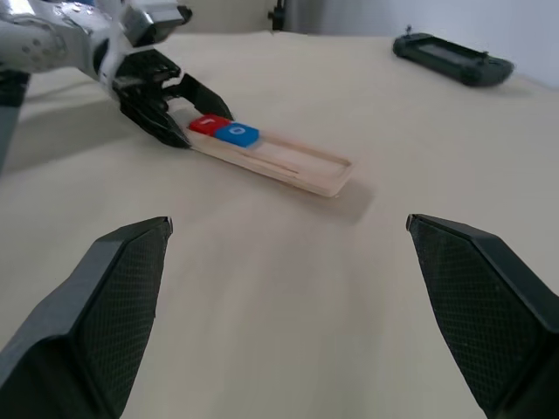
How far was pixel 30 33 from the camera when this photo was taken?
0.291 metres

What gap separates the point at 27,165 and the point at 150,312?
0.279 m

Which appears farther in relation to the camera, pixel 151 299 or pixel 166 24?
pixel 166 24

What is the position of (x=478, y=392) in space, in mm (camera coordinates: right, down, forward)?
(41, 37, 69)

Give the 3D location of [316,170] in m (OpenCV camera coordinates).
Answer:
(0.035, -0.033, 0.293)

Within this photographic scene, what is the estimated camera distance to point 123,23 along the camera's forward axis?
0.274 metres

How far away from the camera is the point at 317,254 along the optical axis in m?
0.228

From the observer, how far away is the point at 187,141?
31.6cm

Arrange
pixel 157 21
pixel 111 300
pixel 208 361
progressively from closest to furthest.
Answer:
pixel 111 300 → pixel 208 361 → pixel 157 21

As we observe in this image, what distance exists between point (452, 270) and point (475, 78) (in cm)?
57.2

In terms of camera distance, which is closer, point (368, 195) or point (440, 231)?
point (440, 231)

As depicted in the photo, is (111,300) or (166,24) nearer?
(111,300)

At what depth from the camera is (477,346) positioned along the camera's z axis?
7.0 centimetres

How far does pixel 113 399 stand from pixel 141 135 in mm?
310

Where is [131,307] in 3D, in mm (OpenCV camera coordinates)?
(-30, 21, 72)

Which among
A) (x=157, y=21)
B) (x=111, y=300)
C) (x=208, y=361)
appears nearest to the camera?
(x=111, y=300)

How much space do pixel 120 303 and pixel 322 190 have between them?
0.705ft

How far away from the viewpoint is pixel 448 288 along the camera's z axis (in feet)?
0.265

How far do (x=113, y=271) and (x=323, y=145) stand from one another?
0.988 feet

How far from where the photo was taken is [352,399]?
0.153 meters

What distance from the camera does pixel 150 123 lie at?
0.313 metres

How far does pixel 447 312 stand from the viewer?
0.266 ft

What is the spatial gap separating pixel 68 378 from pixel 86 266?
2.0 centimetres
